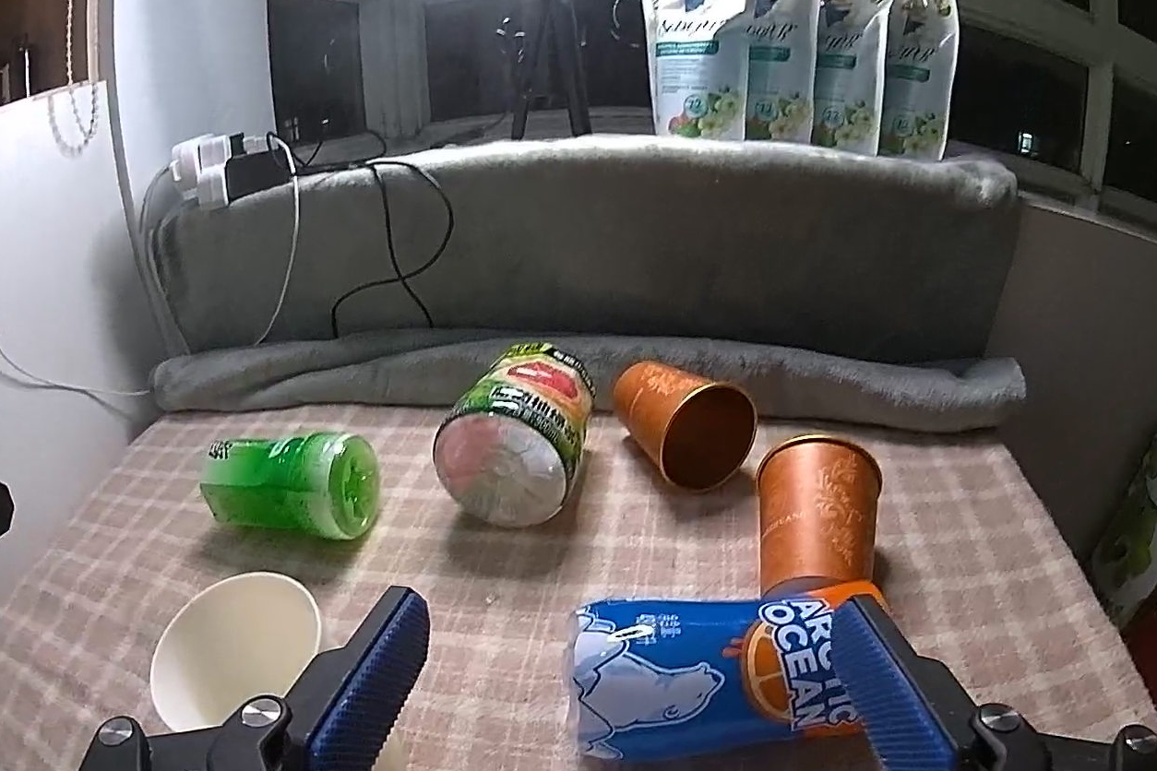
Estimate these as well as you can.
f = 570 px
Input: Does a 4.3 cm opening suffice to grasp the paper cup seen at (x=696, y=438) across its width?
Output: no
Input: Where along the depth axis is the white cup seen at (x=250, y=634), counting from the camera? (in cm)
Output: 17.7
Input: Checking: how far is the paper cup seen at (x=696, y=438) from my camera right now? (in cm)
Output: 37.4
